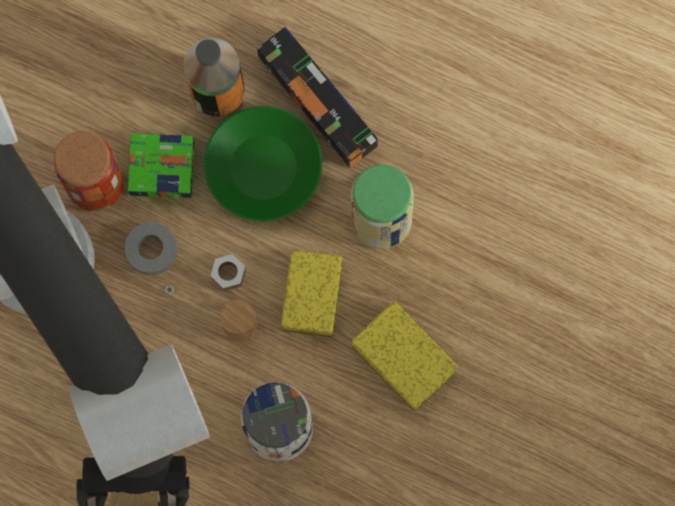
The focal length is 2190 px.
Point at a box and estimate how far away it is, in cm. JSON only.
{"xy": [317, 97], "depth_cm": 275.0}
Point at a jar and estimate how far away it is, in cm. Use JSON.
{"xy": [382, 206], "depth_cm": 260.3}
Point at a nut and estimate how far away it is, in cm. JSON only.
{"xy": [225, 262], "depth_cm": 272.9}
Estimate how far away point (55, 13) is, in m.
2.820
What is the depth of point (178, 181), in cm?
274.1
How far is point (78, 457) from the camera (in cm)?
269.7
